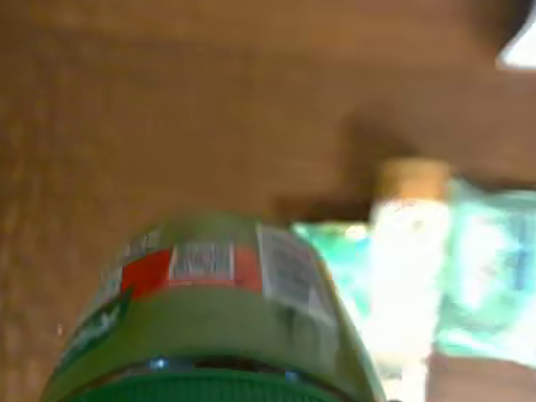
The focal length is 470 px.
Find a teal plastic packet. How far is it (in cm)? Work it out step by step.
Position in the image: (511, 223)
Opposite edges: (491, 357), (514, 191)
Span in the image = √((514 - 491)² + (357 - 191)²) = 168 px
True span ≈ 11.7 cm
Depth = focal length · true span / span in the image = 470 · 11.7 / 168 = 32.7 cm
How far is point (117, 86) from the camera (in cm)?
36.8
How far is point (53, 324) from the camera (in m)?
0.381
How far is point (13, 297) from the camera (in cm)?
38.2
